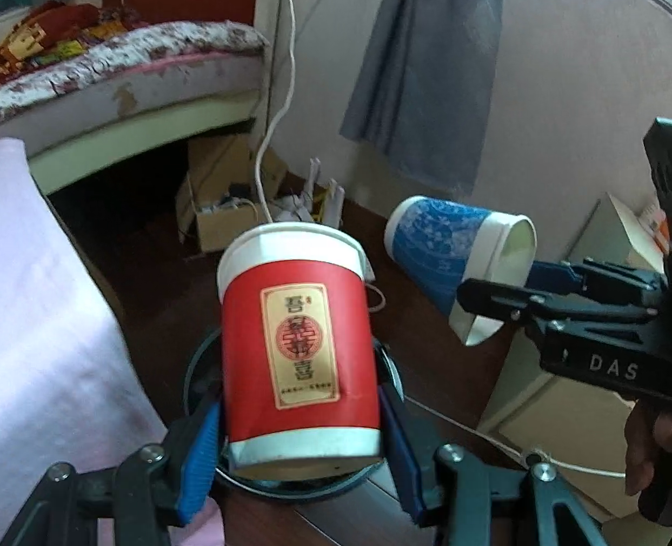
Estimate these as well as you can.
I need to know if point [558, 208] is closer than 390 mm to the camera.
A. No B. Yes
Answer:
A.
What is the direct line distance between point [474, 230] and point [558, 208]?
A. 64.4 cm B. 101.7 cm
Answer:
A.
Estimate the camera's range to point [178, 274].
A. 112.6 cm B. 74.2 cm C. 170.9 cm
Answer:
B.
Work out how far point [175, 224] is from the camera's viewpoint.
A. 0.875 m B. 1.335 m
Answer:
A.
